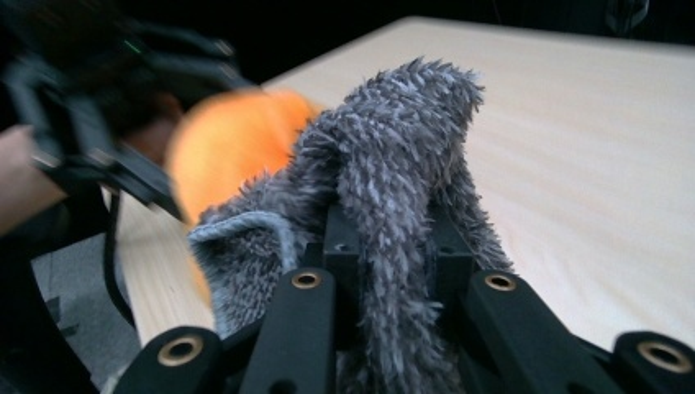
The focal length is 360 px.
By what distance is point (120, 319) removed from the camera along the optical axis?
1.163 m

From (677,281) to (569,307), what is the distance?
2.52 inches

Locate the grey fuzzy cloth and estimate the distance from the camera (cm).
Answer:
[400, 148], 7.9 cm

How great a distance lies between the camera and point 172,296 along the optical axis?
0.280m

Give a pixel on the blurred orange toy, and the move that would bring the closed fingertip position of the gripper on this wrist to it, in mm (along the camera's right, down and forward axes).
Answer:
[236,140], offset (-45, -25, 4)

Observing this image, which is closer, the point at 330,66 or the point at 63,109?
the point at 63,109

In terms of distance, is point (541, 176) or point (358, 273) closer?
point (358, 273)

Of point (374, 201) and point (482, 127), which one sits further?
point (482, 127)

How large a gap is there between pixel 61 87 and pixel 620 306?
0.319 meters

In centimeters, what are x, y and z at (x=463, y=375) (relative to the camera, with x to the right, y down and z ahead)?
(2.3, 3.5, 7.0)

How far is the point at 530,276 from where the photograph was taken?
0.752ft

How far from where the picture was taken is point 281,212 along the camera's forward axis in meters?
0.091

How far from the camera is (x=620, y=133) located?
315 mm

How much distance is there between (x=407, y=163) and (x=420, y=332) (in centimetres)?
3.5

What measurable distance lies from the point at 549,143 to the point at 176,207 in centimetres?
31.8

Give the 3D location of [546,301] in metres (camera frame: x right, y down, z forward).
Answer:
(0.121, 0.063, 0.214)

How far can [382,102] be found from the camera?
0.280 ft

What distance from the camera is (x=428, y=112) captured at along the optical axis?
82 millimetres

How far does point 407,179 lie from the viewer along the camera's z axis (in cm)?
7.8
